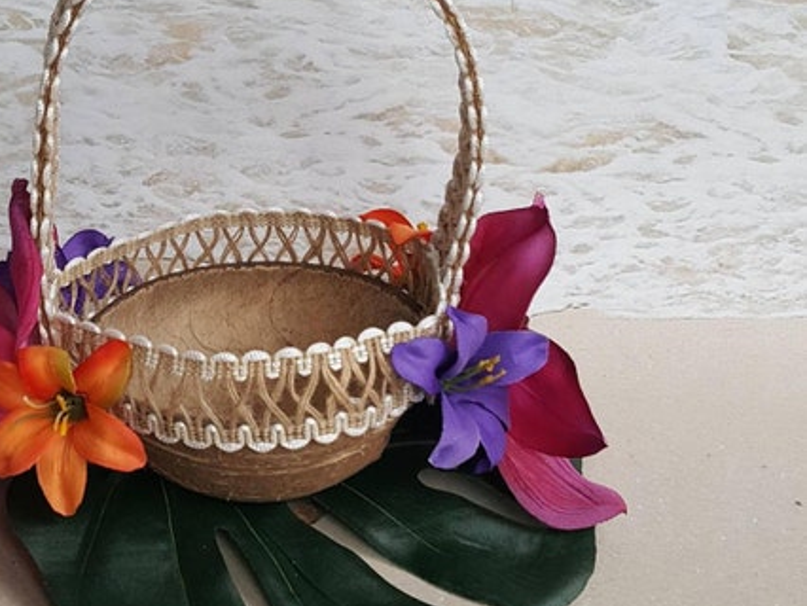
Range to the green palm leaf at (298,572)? It's about 0.782 meters away.
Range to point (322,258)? It's about 0.931 meters away.
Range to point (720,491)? It's about 0.859 meters away.
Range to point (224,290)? It's about 0.910 meters away.
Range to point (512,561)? It's about 0.796 meters away.
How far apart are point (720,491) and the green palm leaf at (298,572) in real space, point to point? That's roughly 0.196 meters.
